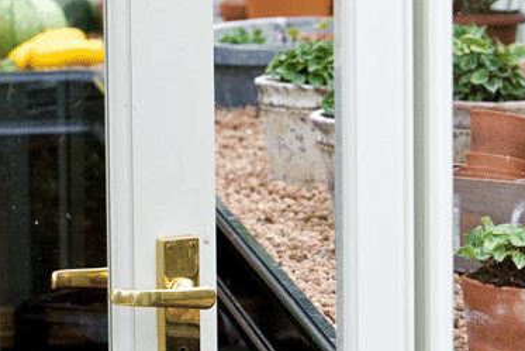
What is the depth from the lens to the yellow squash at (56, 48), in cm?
326.9
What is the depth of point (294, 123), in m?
4.154
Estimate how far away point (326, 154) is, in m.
4.029
